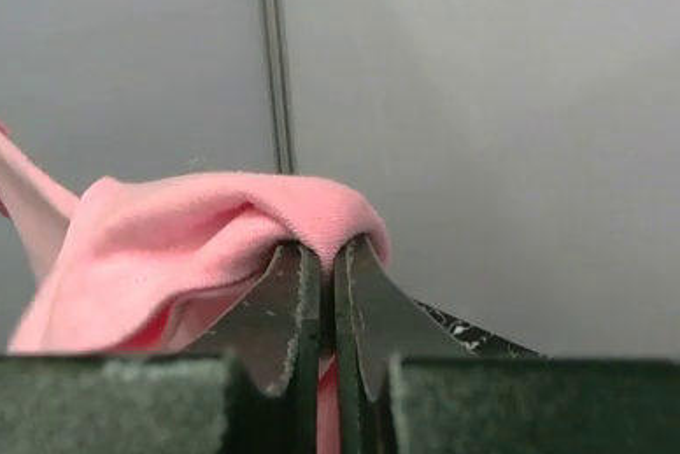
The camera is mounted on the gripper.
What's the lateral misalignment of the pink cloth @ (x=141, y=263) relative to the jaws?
left 4.3cm
